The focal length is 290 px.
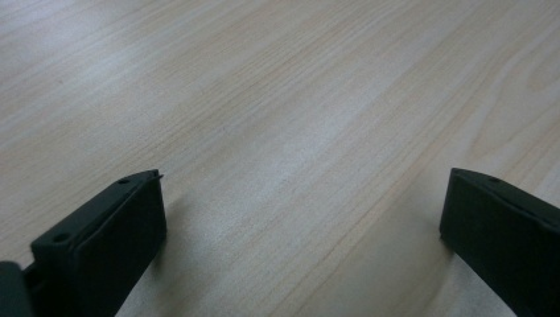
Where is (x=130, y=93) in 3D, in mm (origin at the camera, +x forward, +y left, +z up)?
(128, 67, 30)

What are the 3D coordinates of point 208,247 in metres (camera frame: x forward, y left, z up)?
(0.100, 0.025, -0.031)

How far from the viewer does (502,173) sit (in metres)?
0.113

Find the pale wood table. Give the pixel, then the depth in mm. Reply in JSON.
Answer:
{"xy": [278, 119], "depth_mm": 122}

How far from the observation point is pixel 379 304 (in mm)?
92

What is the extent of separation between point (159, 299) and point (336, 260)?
5.6 cm

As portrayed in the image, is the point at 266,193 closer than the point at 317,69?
Yes

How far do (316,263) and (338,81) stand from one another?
0.266 feet

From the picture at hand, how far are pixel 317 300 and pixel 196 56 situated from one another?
0.119 m

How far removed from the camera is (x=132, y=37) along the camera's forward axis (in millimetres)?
145

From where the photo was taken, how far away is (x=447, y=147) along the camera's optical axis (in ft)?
0.382

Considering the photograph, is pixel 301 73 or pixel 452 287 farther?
pixel 301 73

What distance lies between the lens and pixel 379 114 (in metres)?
0.124

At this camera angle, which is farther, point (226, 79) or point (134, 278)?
point (226, 79)

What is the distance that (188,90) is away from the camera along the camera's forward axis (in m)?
0.129

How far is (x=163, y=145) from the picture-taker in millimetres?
116

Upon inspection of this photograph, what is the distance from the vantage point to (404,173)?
0.368ft
